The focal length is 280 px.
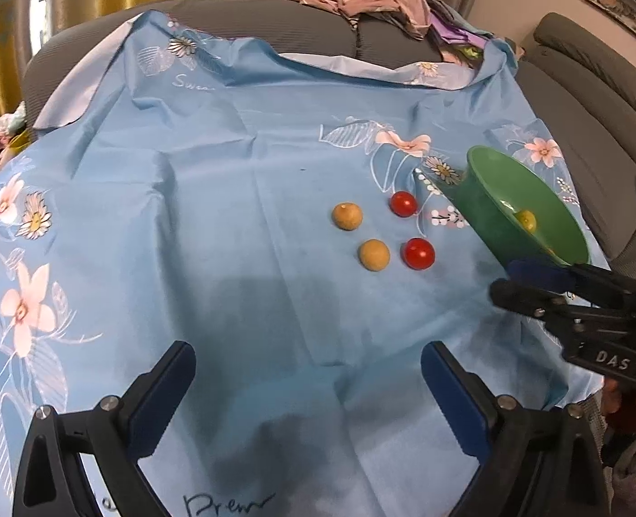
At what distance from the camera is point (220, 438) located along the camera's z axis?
0.116 m

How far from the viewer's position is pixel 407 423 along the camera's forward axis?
0.456ft

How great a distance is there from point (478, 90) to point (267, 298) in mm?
810

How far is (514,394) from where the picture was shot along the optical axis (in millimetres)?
179

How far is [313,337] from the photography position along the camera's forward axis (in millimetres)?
192

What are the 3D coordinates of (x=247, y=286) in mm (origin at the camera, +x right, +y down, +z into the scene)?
(-54, 21, 206)

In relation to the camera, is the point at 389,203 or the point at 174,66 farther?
the point at 174,66

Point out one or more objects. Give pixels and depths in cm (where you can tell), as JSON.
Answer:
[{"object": "fruits", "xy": [419, 253], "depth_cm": 23.5}, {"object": "grey sofa", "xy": [591, 83]}]

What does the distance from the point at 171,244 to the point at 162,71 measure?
0.404 meters

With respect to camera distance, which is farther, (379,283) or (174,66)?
(174,66)

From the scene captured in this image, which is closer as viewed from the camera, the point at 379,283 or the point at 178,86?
the point at 379,283

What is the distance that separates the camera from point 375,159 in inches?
12.88

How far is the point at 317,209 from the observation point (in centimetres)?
27.2

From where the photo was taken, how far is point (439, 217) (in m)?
0.267

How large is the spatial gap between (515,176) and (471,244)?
0.632 ft

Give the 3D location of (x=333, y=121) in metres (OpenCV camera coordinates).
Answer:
(0.024, -0.212, 0.392)

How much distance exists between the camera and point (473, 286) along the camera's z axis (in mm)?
226

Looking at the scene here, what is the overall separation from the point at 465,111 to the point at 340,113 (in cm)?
44.2
